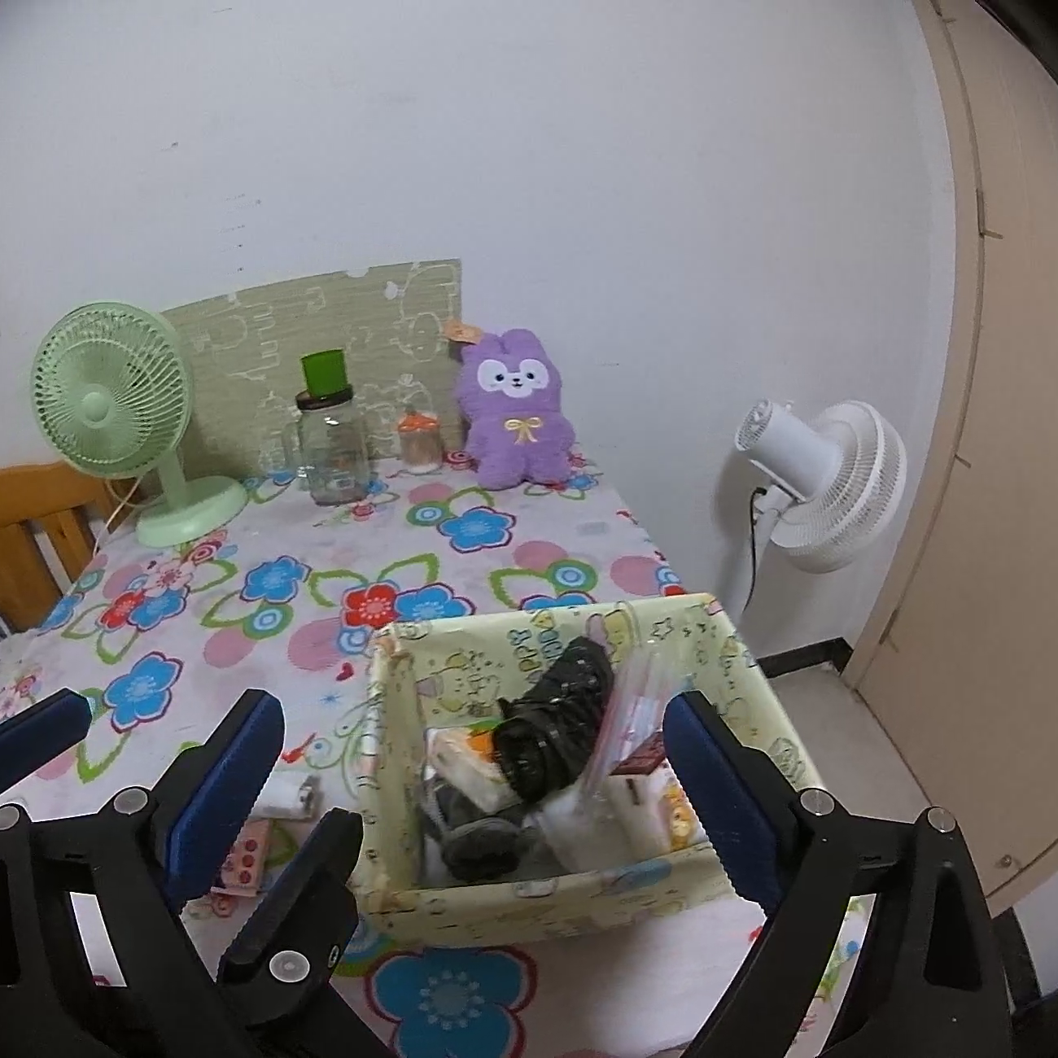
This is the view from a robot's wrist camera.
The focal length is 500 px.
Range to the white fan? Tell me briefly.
Depth: 23.1 inches.

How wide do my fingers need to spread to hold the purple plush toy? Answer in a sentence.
I'd say 4.7 inches.

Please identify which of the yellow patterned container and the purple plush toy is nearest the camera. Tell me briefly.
The yellow patterned container, it seems.

